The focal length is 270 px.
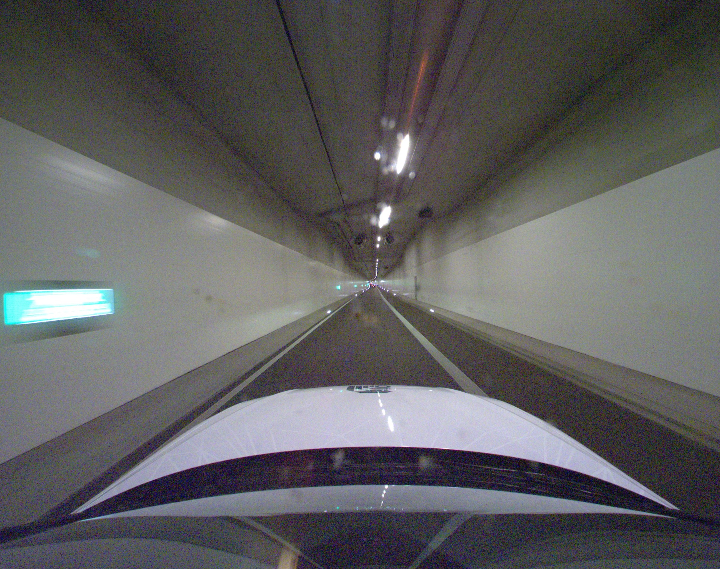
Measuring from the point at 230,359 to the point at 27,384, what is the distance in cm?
349

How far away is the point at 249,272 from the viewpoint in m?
7.26

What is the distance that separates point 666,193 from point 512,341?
3.89 metres

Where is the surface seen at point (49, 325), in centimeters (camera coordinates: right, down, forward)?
(-314, 41, 268)

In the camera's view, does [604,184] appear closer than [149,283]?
No

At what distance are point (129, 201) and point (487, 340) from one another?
7626 mm

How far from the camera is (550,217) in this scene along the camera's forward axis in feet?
20.5

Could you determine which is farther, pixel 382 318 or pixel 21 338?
pixel 382 318

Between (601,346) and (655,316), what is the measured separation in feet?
3.96

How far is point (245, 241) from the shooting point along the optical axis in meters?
7.10

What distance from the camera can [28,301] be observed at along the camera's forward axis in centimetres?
254

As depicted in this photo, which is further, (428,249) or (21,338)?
(428,249)

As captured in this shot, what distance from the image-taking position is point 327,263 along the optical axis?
21.0 m

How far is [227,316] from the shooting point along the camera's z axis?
602 cm

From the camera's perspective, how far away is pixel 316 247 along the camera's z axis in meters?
16.9

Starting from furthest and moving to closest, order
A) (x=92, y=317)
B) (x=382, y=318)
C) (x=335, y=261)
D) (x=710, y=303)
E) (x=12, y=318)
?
(x=335, y=261)
(x=382, y=318)
(x=710, y=303)
(x=92, y=317)
(x=12, y=318)

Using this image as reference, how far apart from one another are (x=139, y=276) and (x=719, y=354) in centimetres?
763

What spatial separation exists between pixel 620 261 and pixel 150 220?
7615 millimetres

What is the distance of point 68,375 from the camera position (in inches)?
111

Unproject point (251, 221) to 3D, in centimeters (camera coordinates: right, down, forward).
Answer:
(-320, -170, 758)

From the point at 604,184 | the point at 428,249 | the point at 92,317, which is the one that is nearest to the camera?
the point at 92,317

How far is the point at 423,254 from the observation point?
821 inches

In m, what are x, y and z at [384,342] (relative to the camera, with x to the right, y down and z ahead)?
(0.51, 1.55, 7.14)
